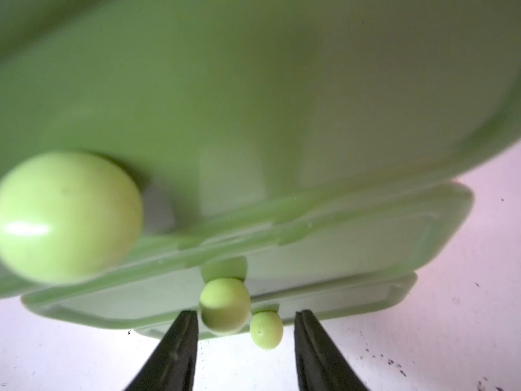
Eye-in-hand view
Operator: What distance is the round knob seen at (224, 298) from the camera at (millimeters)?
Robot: about 97 mm
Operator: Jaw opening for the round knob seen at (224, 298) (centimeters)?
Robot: about 2.3 cm
